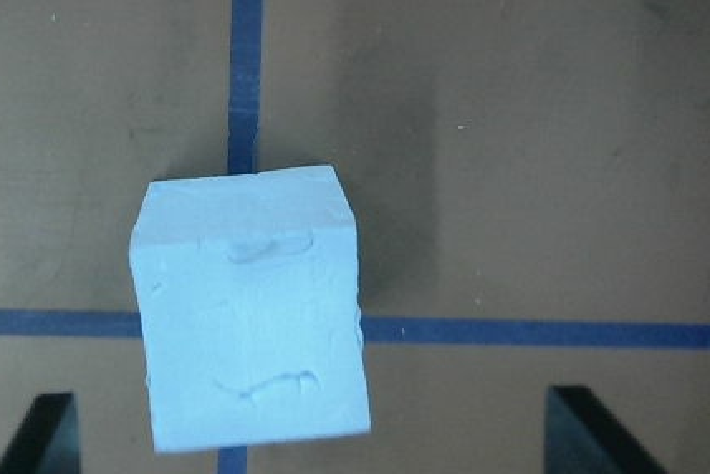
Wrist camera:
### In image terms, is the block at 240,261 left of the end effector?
Yes

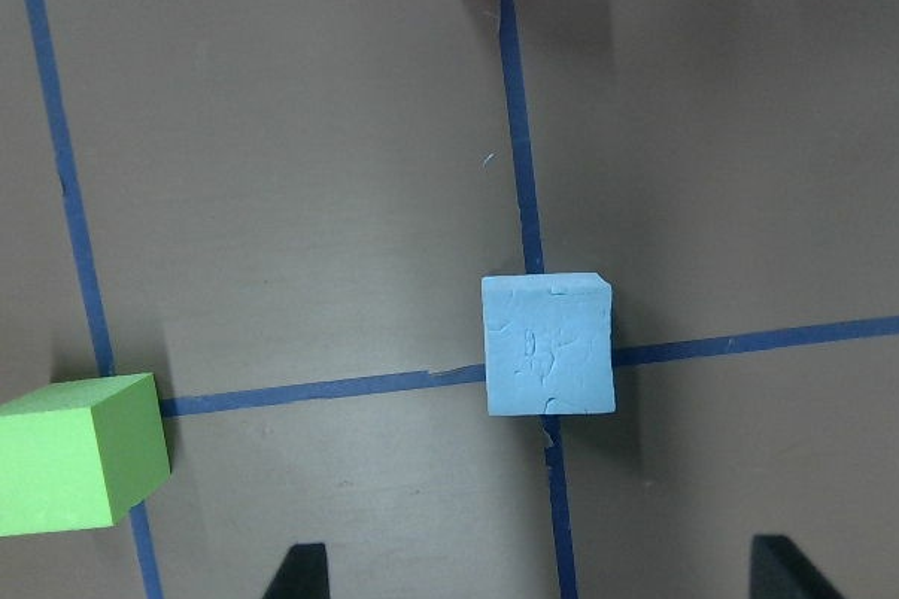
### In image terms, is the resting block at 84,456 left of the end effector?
Yes

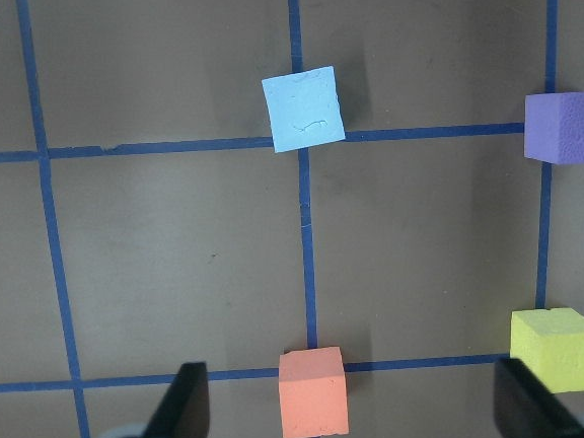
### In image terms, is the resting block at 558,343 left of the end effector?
No

